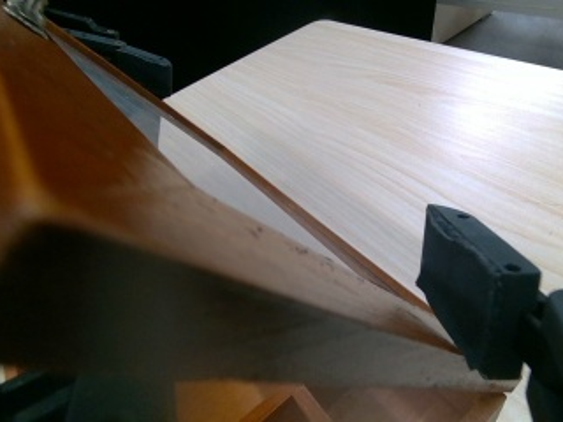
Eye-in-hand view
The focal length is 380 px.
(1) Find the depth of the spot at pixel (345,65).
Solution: 522 millimetres
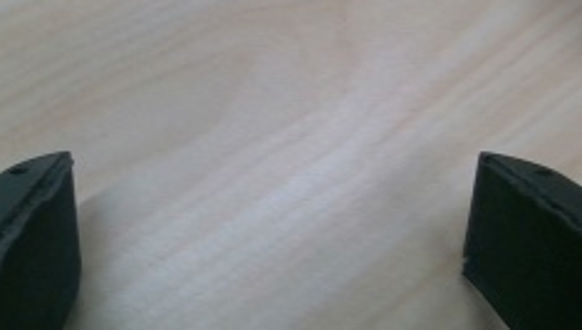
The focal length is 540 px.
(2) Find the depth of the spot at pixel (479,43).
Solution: 136 millimetres
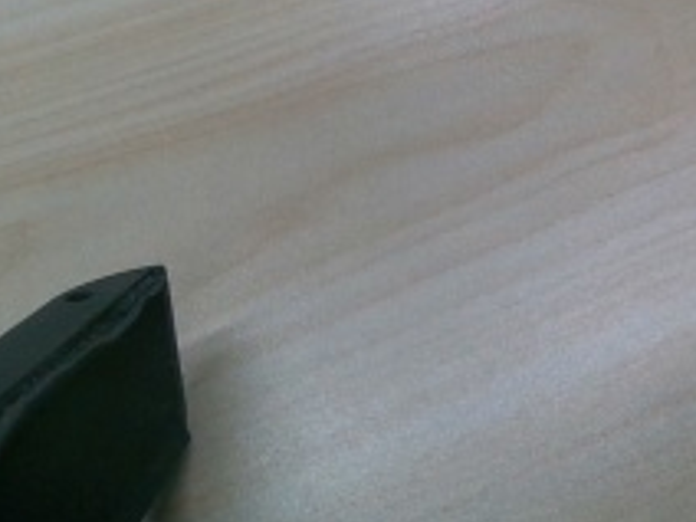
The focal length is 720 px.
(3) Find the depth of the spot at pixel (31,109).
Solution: 132 millimetres
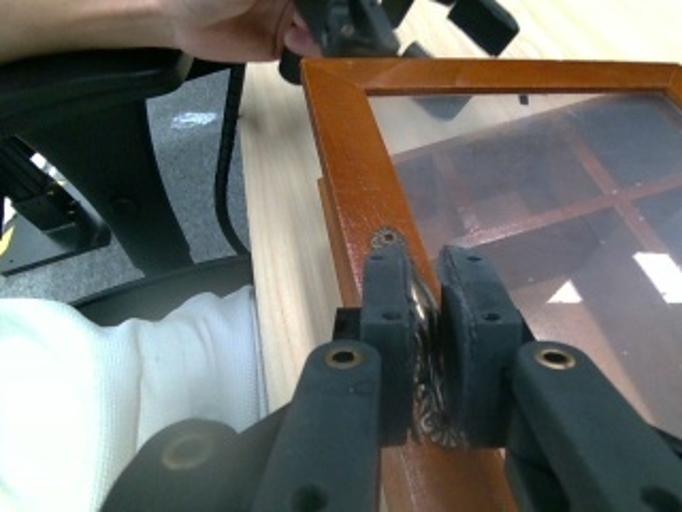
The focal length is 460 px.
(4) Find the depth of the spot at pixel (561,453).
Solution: 54 millimetres
